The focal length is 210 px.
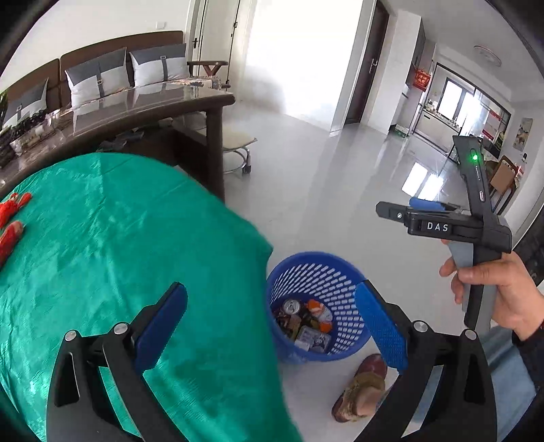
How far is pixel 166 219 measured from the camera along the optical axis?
0.197 m

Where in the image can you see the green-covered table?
(119, 238)

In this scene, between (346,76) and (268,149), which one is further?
(346,76)

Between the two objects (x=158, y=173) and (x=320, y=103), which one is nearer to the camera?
(x=158, y=173)

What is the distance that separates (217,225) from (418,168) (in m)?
2.675

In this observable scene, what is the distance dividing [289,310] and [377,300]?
0.525 meters

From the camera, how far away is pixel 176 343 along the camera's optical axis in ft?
0.384

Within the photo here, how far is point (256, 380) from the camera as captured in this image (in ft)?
0.360

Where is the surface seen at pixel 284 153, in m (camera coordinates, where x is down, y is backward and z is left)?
(-0.529, -1.419, -0.088)

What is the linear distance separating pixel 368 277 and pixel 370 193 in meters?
0.697

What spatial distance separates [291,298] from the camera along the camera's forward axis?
1.914 feet

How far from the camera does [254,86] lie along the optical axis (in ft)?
7.539

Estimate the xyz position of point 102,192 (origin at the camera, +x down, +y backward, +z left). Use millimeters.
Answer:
(-48, -210, 228)

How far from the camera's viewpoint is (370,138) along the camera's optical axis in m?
2.297

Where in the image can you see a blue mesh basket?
(343, 272)

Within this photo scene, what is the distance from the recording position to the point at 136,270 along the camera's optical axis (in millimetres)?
150

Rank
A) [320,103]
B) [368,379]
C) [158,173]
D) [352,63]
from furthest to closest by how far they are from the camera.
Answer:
1. [320,103]
2. [352,63]
3. [368,379]
4. [158,173]

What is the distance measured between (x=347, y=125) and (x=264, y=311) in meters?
2.965

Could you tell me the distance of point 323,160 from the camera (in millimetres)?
1466
